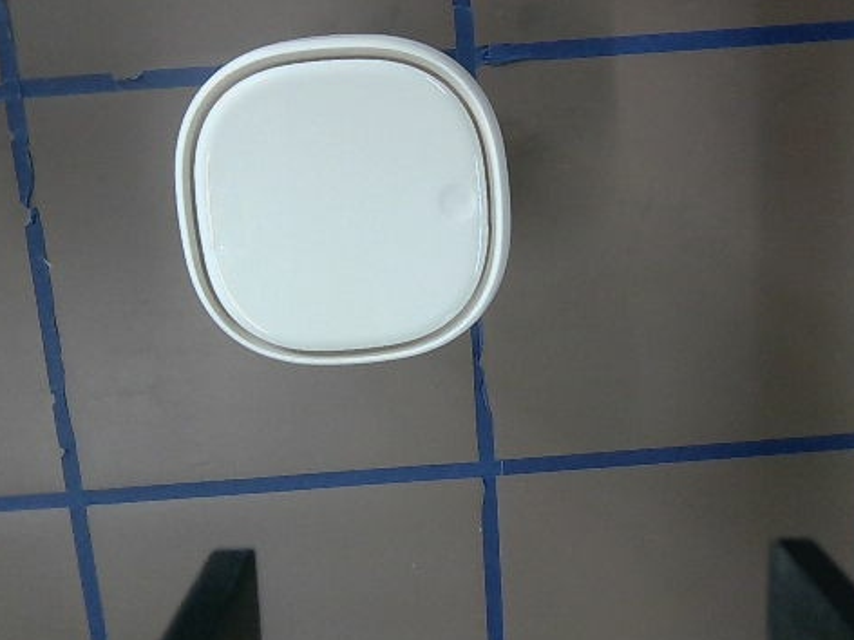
From the hand's current position, the lid at (342,199) is to the left.
On the wrist cam picture, the lid at (342,199) is away from where the fingers aim, vertically, by 7 cm up.
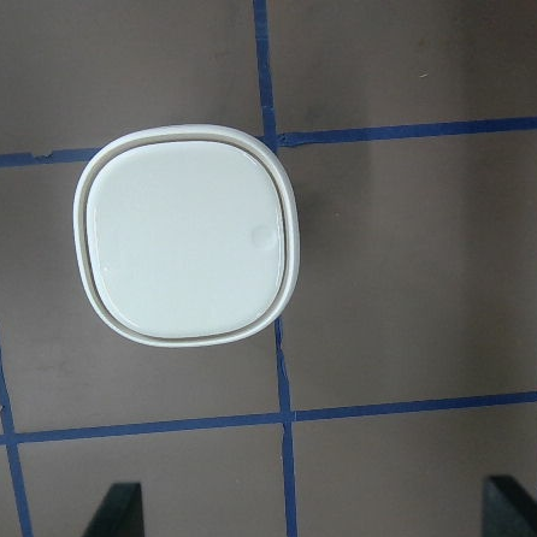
From the hand's current position, the lid at (188,237) is to the left.
On the wrist cam picture, the lid at (188,237) is away from where the fingers aim, vertically, by 7 cm up.
